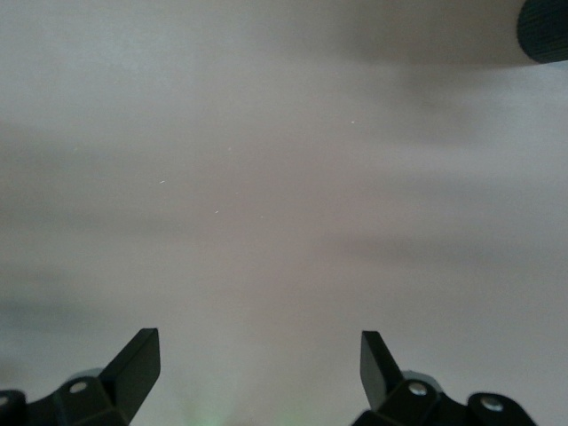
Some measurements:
How much more forward travel do the fingers need to be level with the black ribbed cylinder? I need it in inches. No need to be exact. Digits only.
Answer: 9
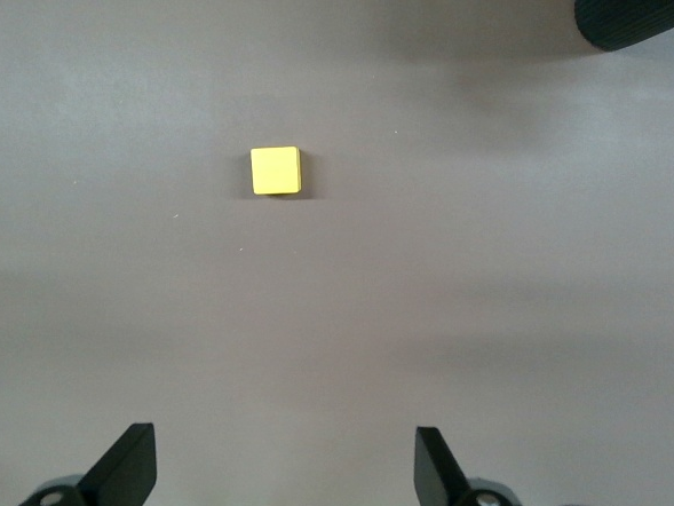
How much more forward travel do the fingers need to be level with the yellow block? I need it in inches. No need to be exact. Digits only.
Answer: 13
